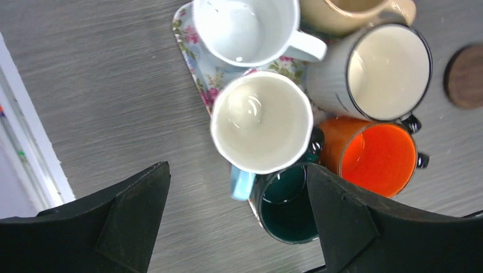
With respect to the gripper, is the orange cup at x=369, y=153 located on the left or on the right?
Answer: Right.
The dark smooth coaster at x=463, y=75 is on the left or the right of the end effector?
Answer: Right.
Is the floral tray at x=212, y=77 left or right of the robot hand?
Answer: Left.
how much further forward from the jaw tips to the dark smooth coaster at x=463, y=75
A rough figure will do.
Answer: About 8 inches.
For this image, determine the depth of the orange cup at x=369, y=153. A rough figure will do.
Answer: About 12 inches.
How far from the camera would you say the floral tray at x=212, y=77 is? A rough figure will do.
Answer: About 12 inches.
